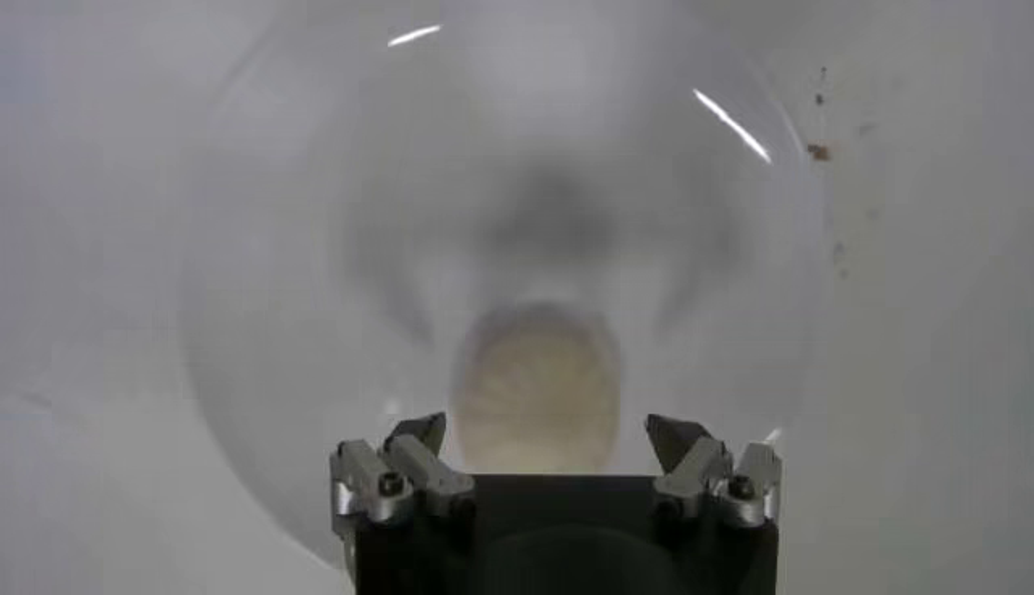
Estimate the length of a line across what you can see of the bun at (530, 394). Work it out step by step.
Real span ≈ 8.5 cm
Opposite edges: (456, 394), (619, 394)
Span in pixels = 619 − 456 = 163 px
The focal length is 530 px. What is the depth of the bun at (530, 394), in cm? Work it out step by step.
Depth = focal length × real span ÷ span in pixels = 530 × 8.5 ÷ 163 = 27.6 cm
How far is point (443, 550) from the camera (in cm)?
13.3
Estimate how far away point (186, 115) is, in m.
0.26
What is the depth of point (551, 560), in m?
0.13
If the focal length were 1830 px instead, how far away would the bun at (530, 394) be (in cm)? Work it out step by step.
Depth = focal length × real span ÷ span in pixels = 1830 × 8.5 ÷ 163 = 95.4 cm
